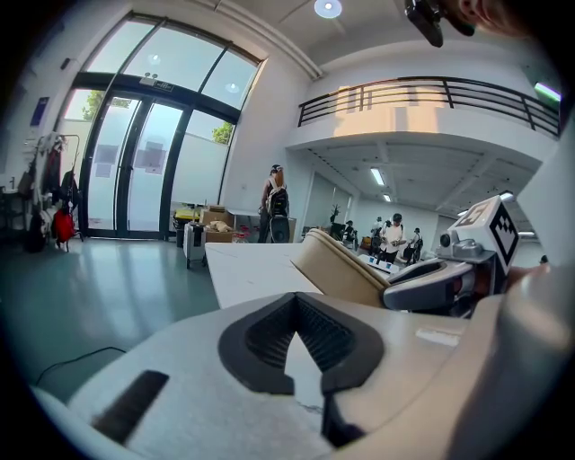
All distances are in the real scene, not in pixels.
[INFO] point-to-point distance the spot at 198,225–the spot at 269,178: 4 ft.
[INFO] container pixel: 334,267
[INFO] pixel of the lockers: Lockers not visible.
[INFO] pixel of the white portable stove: Not visible.
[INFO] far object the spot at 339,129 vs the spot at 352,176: The spot at 352,176.
